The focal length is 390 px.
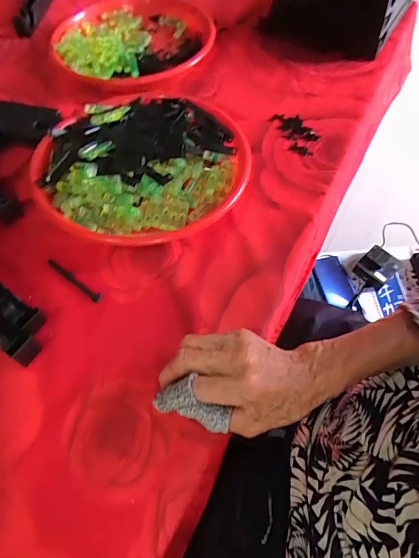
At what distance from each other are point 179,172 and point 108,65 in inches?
9.90

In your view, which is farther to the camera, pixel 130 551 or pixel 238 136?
pixel 238 136

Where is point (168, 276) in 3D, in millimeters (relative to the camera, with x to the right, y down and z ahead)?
(-43, -3, 409)

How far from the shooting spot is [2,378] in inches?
14.15

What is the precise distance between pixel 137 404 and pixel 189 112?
14.04 inches

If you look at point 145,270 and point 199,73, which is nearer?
point 145,270

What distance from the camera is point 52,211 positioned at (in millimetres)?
410

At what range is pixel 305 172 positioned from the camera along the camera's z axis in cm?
47.5

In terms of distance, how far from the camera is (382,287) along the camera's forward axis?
0.857 meters

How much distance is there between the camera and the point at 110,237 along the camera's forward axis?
1.290 ft

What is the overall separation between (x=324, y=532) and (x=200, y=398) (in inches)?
6.26

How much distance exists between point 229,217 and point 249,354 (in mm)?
186

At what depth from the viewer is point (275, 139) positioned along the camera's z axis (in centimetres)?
50.3

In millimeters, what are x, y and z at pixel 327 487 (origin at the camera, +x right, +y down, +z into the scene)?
(100, 176, 327)

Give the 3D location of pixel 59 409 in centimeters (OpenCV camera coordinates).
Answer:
(-13.3, 11.6, 34.2)

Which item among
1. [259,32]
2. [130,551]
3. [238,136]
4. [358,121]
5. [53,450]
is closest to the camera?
[130,551]

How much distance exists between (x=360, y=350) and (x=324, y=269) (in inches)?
19.99

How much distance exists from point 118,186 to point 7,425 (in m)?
0.254

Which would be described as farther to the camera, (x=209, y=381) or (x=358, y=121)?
(x=358, y=121)

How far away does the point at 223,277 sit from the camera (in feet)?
1.366

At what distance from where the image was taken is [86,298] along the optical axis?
1.298ft

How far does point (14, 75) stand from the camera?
60.5cm

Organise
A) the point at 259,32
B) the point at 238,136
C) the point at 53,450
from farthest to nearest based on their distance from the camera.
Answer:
the point at 259,32 → the point at 238,136 → the point at 53,450
